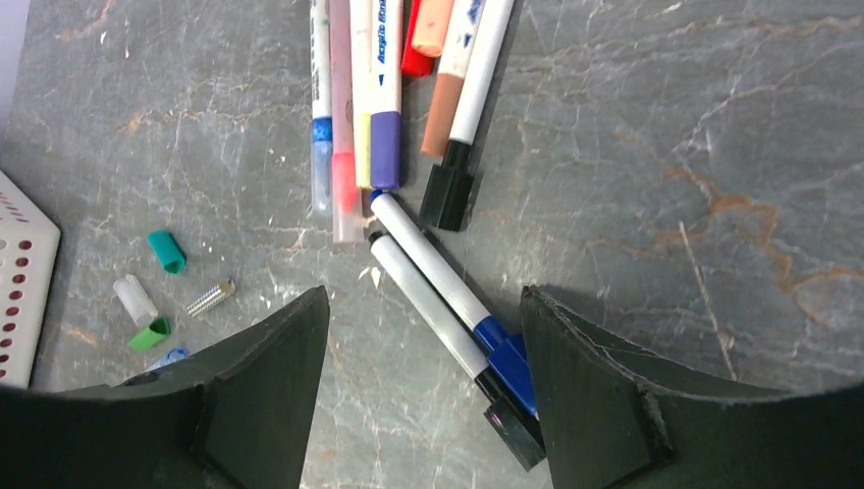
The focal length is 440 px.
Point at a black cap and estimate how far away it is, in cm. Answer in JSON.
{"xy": [451, 180], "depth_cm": 16.0}
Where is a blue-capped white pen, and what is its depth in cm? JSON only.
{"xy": [325, 199], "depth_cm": 20.3}
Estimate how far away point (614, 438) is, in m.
0.075
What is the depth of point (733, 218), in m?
0.123
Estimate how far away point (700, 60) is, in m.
0.129
